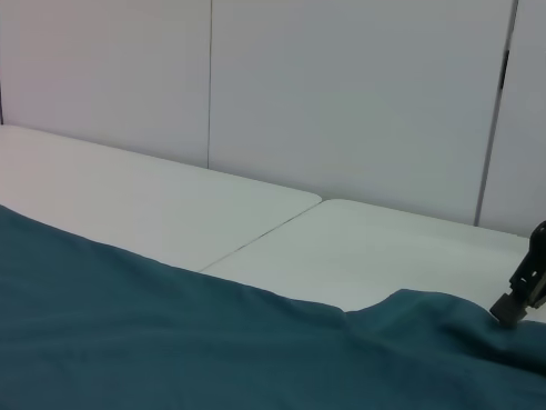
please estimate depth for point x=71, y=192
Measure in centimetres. 83.6 centimeters or so.
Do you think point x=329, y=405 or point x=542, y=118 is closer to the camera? I'd say point x=329, y=405.
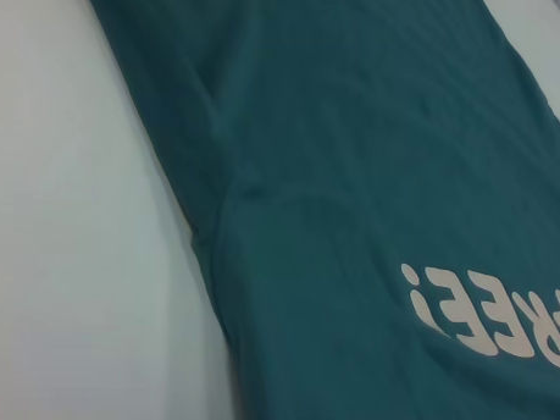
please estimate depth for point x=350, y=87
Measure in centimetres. 48.0 centimeters or so.
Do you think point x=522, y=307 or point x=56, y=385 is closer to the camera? I'd say point x=56, y=385.
